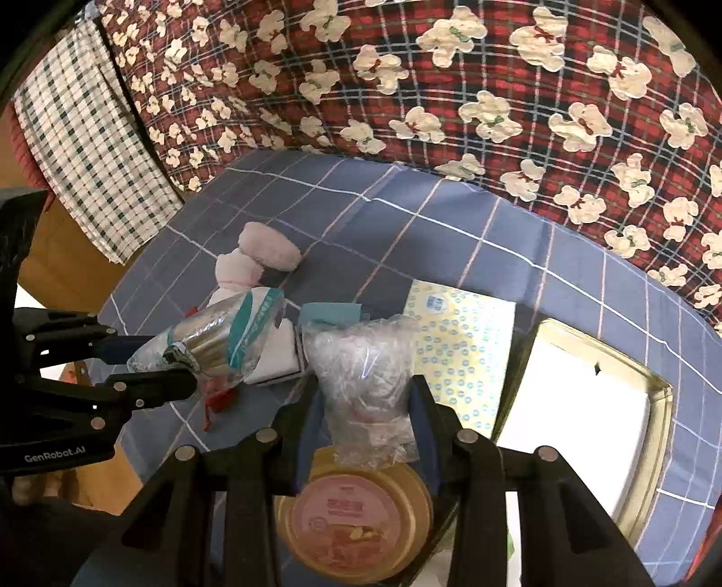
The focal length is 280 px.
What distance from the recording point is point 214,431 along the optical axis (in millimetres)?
237

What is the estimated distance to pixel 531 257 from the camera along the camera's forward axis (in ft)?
0.944

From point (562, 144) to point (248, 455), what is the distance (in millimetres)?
381

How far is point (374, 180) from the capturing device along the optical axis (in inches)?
15.18

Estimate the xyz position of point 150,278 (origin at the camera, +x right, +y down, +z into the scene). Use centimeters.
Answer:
(-36.0, -5.4, 36.4)

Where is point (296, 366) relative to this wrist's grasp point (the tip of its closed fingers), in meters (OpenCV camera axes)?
(-0.061, 0.013, 0.107)

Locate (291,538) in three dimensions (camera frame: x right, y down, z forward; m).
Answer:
(-0.051, 0.160, 0.141)

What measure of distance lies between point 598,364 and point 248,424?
35.3 cm

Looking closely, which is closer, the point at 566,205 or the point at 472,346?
the point at 472,346

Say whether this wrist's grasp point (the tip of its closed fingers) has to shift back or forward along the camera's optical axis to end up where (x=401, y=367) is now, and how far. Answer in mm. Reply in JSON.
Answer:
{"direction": "back", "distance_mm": 21}

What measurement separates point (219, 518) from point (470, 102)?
52.3 cm

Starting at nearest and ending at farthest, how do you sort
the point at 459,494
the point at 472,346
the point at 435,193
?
the point at 459,494
the point at 472,346
the point at 435,193

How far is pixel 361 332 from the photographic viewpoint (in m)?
0.112

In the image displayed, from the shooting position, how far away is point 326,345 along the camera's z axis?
0.111 metres

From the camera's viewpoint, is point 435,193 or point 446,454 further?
point 435,193

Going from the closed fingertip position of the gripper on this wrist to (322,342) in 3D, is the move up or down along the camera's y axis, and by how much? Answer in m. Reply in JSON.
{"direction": "up", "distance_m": 0.023}

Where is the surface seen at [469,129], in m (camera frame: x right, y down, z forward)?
(0.131, -0.224, 0.271)

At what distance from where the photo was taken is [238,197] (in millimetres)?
425

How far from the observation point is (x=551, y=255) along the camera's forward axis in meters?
0.286

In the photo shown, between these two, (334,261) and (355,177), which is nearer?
(334,261)

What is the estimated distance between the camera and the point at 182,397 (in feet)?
0.405

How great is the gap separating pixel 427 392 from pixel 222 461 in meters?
0.077

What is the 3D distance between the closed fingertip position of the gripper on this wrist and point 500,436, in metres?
0.109

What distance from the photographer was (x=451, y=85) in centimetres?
22.7

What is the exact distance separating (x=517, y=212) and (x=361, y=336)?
0.333 metres

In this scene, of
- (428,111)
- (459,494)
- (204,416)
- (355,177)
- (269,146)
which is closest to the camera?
(459,494)
